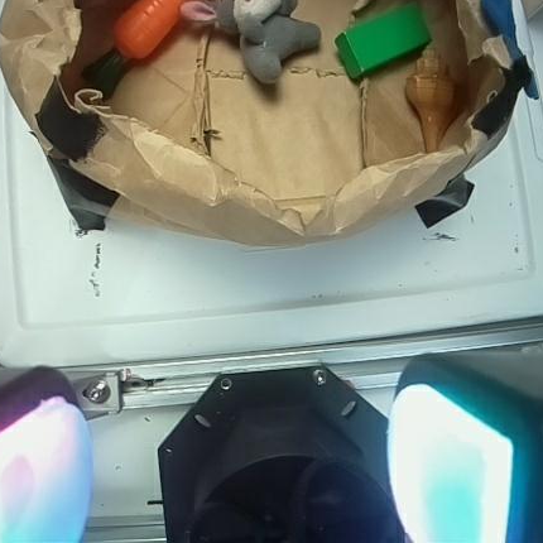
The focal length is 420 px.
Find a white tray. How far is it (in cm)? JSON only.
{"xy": [256, 278], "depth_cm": 27.9}
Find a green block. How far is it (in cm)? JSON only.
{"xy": [381, 42], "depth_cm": 26.6}
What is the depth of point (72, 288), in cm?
28.1
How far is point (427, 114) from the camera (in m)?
0.267
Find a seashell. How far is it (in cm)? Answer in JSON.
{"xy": [429, 95], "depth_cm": 26.2}
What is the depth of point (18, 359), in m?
0.278
